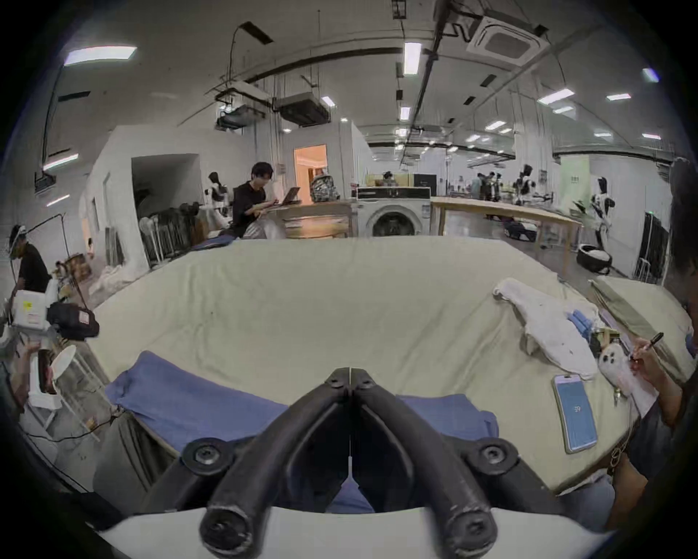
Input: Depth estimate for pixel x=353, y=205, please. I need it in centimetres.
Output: 166.9 centimetres.
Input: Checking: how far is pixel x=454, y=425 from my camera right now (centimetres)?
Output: About 20.6 centimetres.
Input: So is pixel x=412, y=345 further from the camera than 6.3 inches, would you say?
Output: yes
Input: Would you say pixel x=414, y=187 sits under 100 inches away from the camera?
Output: yes
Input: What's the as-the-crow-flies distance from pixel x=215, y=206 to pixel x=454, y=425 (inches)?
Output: Approximately 177.2 inches.
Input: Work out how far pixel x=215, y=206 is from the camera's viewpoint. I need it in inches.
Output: Somewhere near 132.1 inches.
